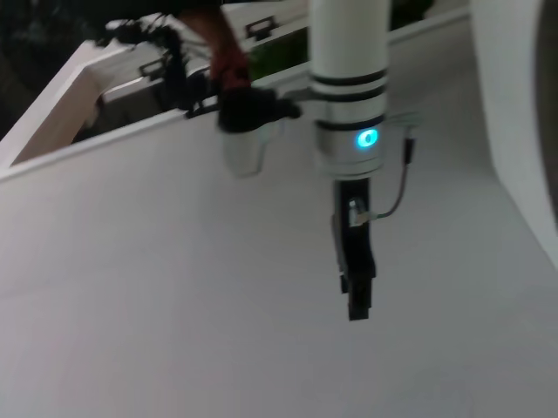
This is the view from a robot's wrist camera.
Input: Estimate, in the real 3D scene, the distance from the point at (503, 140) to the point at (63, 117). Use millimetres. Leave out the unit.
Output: 978
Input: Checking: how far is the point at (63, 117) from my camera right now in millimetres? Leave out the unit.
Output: 1210
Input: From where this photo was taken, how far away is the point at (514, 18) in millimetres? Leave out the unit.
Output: 407
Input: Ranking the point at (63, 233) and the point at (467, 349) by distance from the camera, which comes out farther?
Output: point at (63, 233)
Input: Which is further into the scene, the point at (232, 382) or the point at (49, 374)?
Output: point at (49, 374)
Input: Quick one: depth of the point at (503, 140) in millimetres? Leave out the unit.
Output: 553
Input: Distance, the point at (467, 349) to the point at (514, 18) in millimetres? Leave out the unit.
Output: 283
